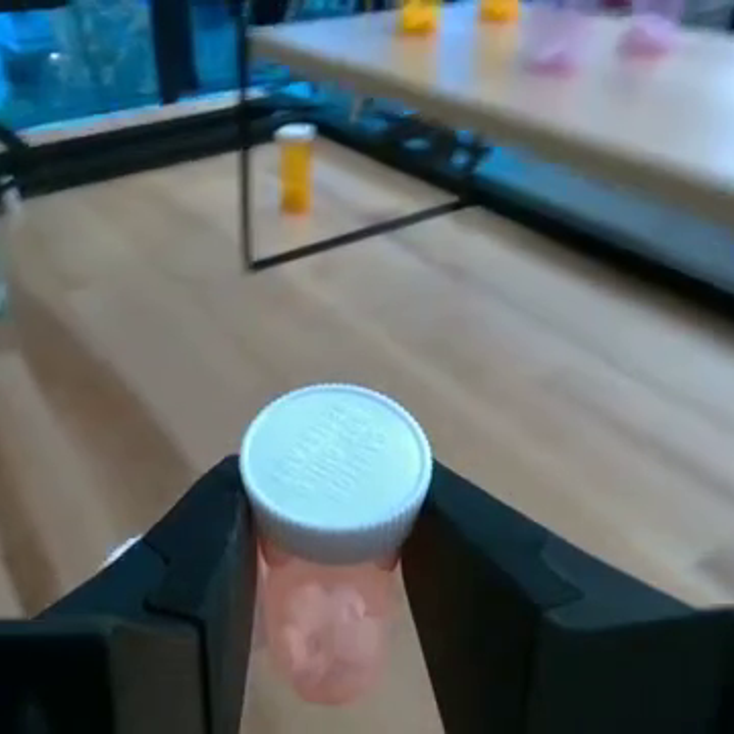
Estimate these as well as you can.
please estimate depth for the white cap at pixel (335, 457)
~0.09 m

For a 0.01 m opening, is the white cap at pixel (335, 457) narrow enough?
No

What's the camera's distance to the pink bottle at pixel (649, 39)?
~0.30 m

